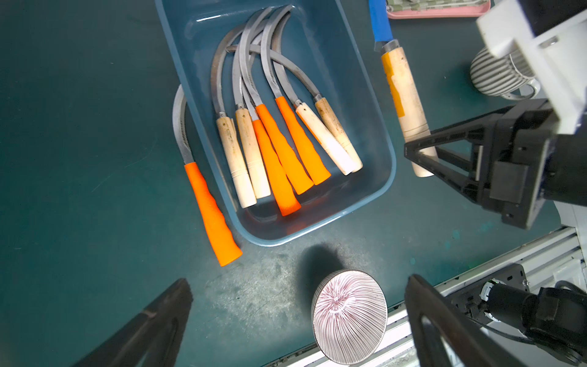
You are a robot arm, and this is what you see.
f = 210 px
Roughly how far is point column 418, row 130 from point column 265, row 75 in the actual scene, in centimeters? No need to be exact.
24 centimetres

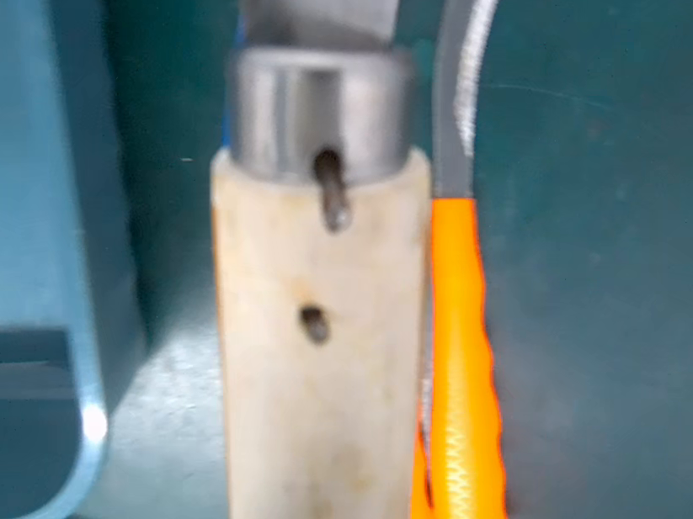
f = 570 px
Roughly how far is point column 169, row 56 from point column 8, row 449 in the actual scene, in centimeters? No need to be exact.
16 centimetres

